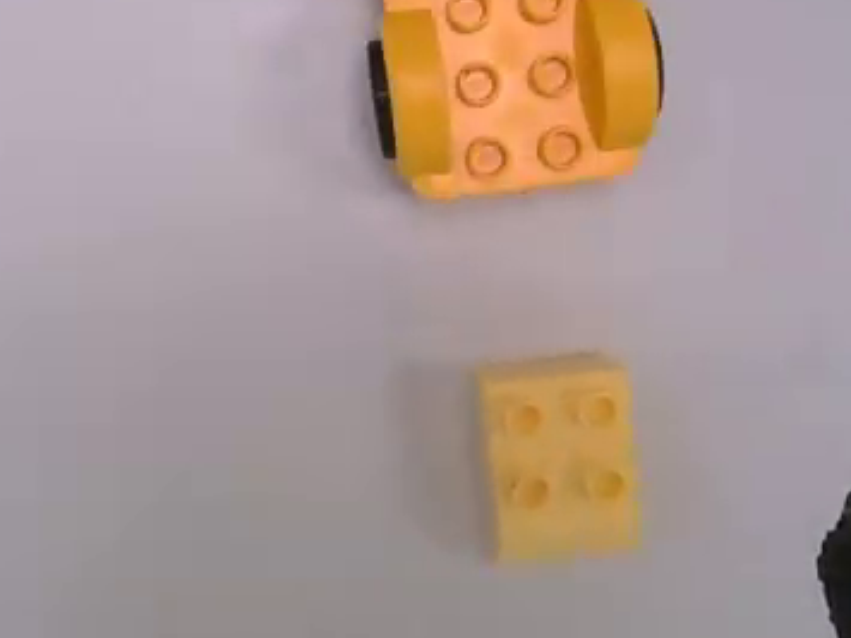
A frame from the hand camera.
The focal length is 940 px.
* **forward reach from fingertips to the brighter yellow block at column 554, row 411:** 3.7 inches
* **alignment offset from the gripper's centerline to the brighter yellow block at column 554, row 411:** 1.6 inches to the right; 2.3 inches down
